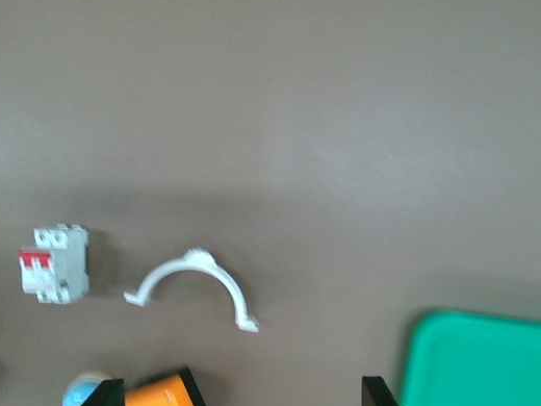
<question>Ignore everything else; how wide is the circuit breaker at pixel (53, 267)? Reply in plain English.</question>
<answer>The true width of the circuit breaker at pixel (53, 267) is 67 millimeters.</answer>
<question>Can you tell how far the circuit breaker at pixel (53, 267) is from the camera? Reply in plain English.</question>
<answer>The range from the camera to the circuit breaker at pixel (53, 267) is 406 millimeters.</answer>
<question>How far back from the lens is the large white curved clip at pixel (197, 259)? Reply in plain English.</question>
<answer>Measured from the camera, the large white curved clip at pixel (197, 259) is 442 millimeters away.</answer>
